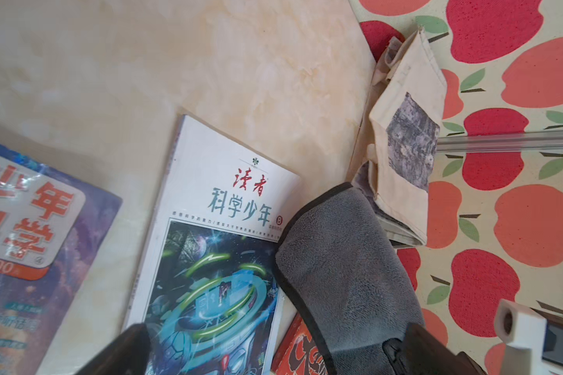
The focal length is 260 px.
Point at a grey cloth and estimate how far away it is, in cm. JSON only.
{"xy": [341, 276], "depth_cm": 25.3}
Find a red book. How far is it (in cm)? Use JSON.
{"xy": [297, 366], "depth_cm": 35.3}
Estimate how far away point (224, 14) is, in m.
0.255
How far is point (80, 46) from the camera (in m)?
0.172
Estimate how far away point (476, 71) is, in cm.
55.9
